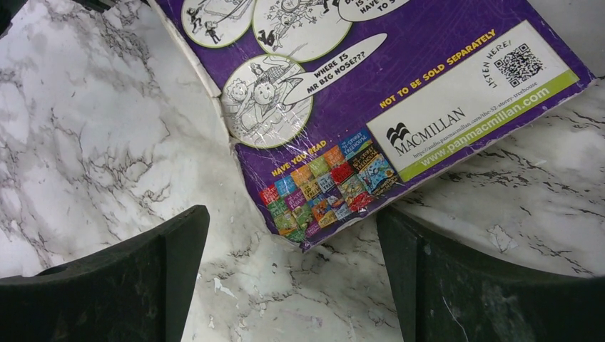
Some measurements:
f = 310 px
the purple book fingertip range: 2.6 inches
